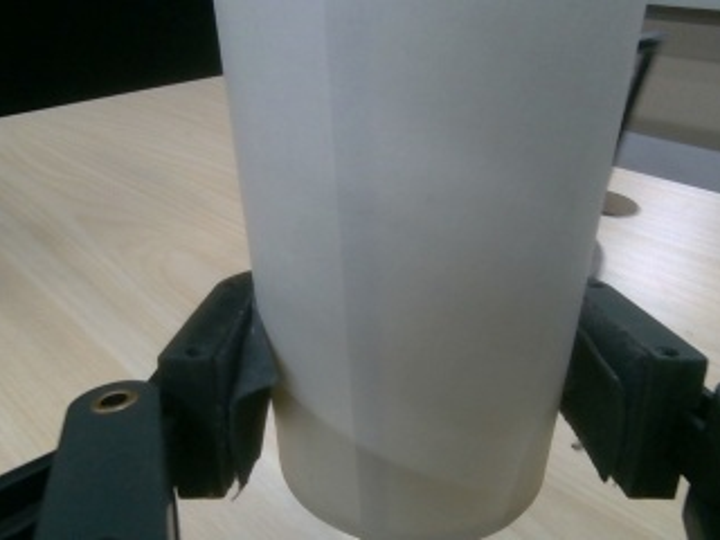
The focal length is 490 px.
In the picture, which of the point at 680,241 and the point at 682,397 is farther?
the point at 680,241

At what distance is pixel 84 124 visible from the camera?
497 mm

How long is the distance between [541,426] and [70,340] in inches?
9.05

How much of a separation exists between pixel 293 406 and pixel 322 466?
0.40 inches

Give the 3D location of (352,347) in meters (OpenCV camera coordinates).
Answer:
(-0.001, 0.010, 0.060)

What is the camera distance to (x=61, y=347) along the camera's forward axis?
229 mm

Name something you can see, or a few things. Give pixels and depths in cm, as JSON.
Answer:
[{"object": "cup", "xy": [417, 248], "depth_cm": 5.3}]

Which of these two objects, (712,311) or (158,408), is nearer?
(158,408)

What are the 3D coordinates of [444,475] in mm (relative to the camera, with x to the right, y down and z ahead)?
(12, 28, 67)

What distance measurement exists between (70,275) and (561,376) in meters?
0.282

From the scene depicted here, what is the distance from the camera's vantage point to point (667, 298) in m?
0.244

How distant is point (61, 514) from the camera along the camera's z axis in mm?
44

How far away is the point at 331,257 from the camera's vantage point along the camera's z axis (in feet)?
0.182

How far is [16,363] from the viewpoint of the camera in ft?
0.722

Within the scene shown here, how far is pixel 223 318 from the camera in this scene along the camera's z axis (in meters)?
0.072

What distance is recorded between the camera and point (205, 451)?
6.4cm

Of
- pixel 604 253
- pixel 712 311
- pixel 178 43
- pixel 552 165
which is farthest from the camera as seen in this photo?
pixel 178 43
